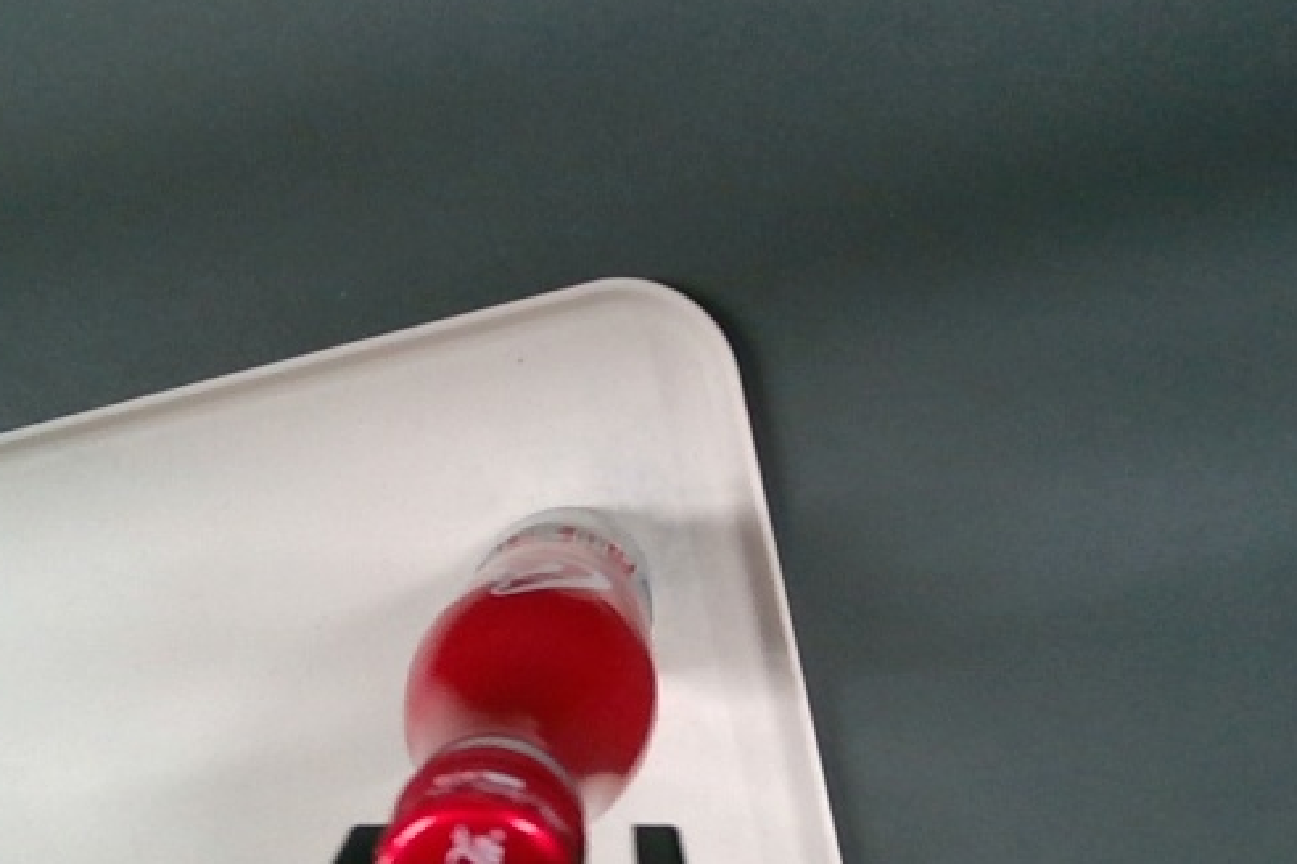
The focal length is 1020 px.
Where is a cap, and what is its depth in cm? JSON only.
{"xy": [479, 854], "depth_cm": 13.4}
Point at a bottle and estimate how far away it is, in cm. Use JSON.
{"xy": [532, 688], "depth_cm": 17.8}
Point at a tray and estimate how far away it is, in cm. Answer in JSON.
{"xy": [56, 683], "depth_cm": 33.4}
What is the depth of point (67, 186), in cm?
30.6
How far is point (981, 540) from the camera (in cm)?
29.9
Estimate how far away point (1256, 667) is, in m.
0.297
